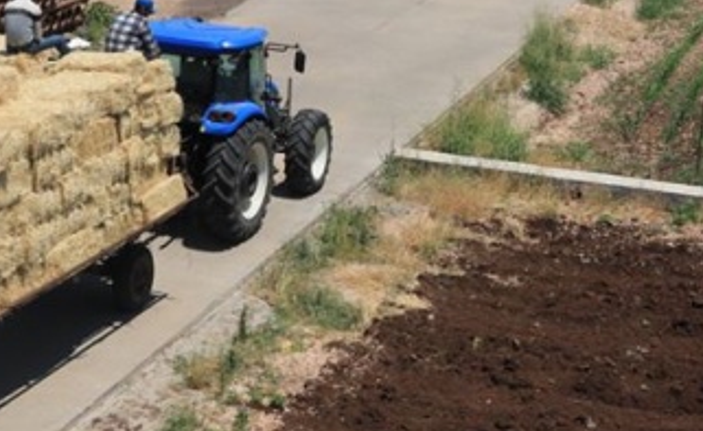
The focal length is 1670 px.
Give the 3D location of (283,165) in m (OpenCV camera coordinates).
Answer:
(-0.71, -0.52, 17.34)

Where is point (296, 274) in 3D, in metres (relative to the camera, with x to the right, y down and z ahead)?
(-0.49, 0.53, 15.00)

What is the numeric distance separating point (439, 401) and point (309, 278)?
2.64 metres

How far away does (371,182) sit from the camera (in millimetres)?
17486

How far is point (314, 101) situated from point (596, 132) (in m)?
3.39

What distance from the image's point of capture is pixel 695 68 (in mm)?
21813

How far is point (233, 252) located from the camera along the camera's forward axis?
15.5 meters

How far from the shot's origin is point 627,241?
16.1 m

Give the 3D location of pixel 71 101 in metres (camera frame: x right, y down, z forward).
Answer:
(-2.14, -0.87, 12.74)

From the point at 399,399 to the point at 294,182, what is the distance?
437 cm

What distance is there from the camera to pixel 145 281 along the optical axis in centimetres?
1419

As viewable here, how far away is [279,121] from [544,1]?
977 centimetres

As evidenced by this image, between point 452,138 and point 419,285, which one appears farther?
point 452,138

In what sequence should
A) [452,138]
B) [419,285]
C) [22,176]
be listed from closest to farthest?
[22,176]
[419,285]
[452,138]

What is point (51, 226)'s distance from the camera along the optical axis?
40.8 feet

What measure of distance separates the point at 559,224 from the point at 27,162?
632 cm

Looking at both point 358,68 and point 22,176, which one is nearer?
point 22,176

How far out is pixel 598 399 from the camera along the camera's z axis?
12.8m

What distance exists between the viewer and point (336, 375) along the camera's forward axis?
43.5 feet

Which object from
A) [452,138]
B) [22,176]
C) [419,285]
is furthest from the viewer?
[452,138]

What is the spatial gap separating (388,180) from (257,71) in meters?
2.32

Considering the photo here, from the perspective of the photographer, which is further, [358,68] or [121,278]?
[358,68]

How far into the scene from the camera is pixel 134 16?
48.6 feet
